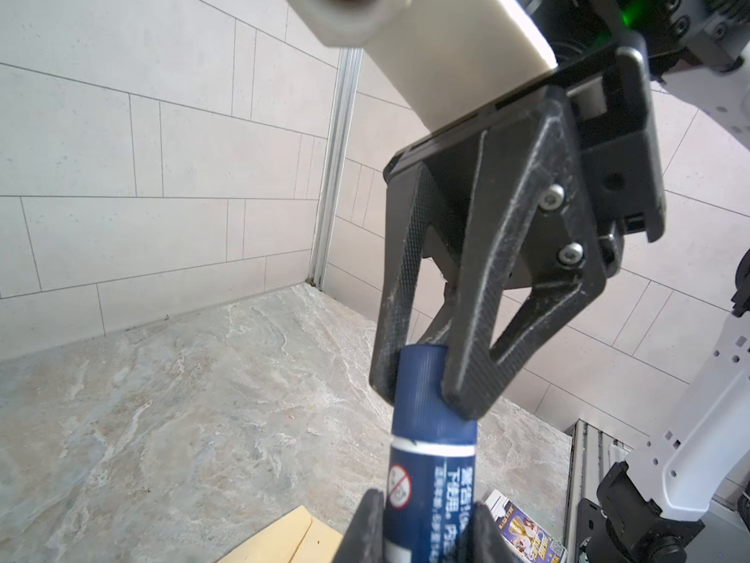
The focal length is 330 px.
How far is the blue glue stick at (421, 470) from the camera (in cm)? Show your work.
Physical size ≈ 2.3 cm
Opposite edges: (388, 469), (475, 474)
Size in pixels = √((475 - 388)² + (474 - 469)²) = 87 px
Depth = focal length × physical size / size in pixels = 330 × 2.3 / 87 = 8.7 cm
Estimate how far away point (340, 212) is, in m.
0.860
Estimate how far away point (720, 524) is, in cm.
56.7
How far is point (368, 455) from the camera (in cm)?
48.4
